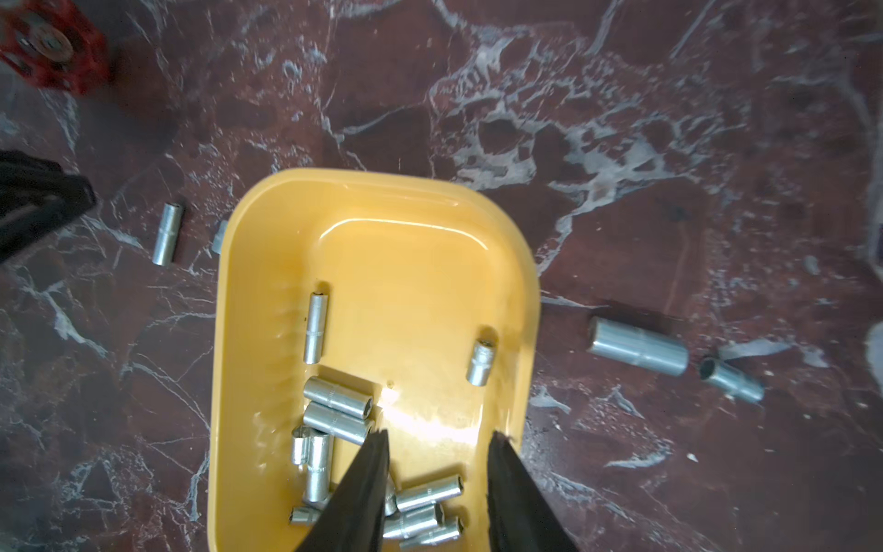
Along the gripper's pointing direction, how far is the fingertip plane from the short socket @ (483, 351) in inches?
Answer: 3.4
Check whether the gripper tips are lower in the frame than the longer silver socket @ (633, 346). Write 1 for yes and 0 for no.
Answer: 1
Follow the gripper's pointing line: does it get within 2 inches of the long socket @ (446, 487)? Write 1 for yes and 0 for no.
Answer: 0
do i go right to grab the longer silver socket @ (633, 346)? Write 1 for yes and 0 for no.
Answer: 1
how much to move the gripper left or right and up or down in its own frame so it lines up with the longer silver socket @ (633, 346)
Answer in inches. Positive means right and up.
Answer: [4.2, -0.9]
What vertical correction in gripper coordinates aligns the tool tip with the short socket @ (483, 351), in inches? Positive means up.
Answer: -1.5
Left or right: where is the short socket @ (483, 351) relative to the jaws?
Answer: right
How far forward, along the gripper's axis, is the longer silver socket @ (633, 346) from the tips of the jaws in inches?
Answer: 2.9
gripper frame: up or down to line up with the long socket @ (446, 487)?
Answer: down
